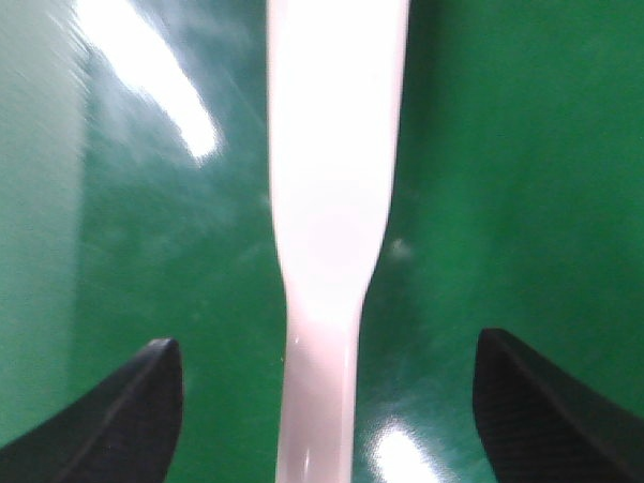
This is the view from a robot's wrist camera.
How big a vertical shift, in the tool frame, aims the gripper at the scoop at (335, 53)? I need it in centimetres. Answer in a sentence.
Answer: Aligning the fingers with the scoop at (335, 53), as seen in the wrist camera, takes a vertical move of 6.6 cm up.
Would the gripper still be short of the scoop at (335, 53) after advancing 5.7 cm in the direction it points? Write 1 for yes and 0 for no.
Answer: 1
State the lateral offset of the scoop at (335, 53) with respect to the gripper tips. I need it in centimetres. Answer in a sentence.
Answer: The sideways correction needed to align the end effector with the scoop at (335, 53) is 0.4 cm to the right.
